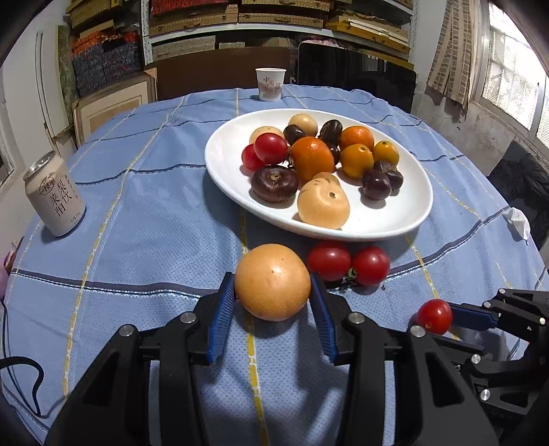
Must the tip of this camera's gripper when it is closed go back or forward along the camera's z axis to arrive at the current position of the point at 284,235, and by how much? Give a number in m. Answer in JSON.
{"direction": "forward", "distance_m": 0.044}

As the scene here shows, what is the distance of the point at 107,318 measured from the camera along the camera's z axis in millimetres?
113

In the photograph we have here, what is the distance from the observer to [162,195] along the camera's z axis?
0.671ft

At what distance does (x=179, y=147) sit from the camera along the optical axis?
0.904ft

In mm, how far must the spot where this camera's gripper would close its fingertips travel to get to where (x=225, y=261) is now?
43

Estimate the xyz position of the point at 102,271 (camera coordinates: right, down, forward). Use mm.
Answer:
(-150, 40, 140)

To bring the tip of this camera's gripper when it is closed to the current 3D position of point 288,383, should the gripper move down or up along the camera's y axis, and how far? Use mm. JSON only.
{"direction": "down", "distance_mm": 58}

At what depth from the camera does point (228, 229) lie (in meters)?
0.176

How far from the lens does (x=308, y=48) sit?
0.904 meters

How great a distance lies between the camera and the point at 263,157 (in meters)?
0.182

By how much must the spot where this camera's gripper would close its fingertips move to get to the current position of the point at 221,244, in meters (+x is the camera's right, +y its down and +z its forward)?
(-0.040, -0.021, 0.035)

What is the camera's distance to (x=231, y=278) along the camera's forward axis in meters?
0.114

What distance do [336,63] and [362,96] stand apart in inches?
28.68

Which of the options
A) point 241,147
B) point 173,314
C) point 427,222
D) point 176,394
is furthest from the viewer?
point 241,147

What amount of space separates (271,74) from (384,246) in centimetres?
44.0

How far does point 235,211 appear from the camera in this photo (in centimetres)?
19.0

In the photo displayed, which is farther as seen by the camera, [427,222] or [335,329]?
[427,222]

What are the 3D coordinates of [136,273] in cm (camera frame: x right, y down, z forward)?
(-10.9, 3.8, 14.2)

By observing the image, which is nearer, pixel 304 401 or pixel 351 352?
pixel 351 352

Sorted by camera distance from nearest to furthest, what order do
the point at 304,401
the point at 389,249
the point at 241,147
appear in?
1. the point at 304,401
2. the point at 389,249
3. the point at 241,147

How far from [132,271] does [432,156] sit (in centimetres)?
49.5

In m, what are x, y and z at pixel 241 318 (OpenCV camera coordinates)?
(-0.020, 0.060, 0.127)

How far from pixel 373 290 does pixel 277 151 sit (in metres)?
0.140

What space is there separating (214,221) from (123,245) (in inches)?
3.59

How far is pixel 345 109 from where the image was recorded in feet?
1.449

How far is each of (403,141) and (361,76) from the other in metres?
1.182

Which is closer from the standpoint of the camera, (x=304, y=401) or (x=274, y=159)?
(x=304, y=401)
